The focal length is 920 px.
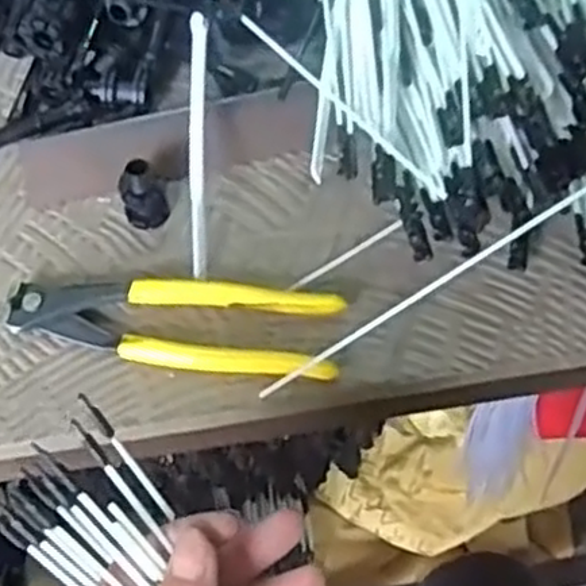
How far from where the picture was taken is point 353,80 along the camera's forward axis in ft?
1.500

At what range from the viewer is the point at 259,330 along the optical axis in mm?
455

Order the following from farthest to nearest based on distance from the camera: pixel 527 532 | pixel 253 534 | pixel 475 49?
pixel 527 532 > pixel 475 49 > pixel 253 534

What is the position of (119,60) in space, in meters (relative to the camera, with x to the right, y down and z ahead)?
(-0.101, -0.135, 0.539)

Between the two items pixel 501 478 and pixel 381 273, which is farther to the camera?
pixel 501 478

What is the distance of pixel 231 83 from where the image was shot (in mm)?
522

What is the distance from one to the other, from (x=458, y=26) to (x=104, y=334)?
0.226 m

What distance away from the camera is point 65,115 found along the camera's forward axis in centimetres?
52.5

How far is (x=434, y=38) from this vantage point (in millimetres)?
446

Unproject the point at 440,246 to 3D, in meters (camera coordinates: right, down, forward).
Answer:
(0.073, -0.023, 0.455)

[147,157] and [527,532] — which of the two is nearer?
[147,157]

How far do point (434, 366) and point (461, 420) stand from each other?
50.0 cm

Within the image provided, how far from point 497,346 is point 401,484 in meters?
0.638

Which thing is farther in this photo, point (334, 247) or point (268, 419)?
point (334, 247)

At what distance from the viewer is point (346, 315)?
0.450 meters

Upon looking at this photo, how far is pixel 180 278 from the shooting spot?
1.524 ft

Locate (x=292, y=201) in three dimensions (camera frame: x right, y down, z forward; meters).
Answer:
(0.000, -0.049, 0.502)

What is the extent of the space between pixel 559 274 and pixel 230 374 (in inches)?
6.92

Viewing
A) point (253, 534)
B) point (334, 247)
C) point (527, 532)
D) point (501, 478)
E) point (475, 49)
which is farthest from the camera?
point (527, 532)

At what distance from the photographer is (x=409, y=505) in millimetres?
1058

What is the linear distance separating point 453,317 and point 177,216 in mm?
155

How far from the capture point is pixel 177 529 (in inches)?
12.52
